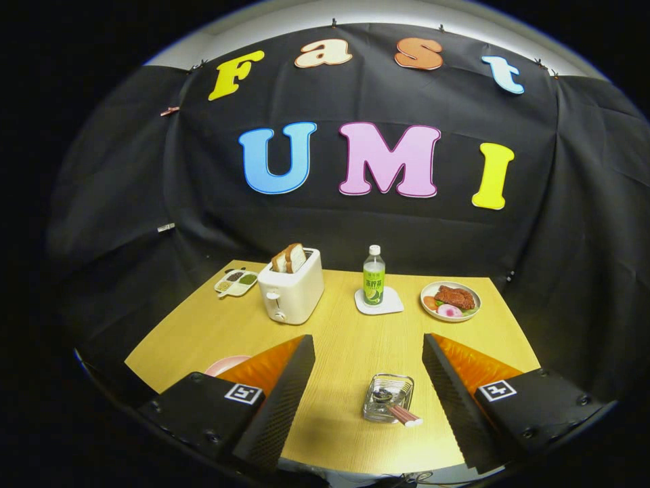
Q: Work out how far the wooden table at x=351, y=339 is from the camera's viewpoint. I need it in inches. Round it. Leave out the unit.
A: 20
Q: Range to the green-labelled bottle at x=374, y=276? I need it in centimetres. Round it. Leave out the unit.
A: 59
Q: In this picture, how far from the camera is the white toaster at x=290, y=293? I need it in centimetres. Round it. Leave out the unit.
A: 55
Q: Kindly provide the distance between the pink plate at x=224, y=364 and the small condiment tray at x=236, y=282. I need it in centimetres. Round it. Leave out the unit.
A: 46
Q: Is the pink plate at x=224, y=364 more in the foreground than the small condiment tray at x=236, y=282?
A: Yes
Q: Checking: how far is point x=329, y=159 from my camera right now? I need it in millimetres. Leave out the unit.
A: 748
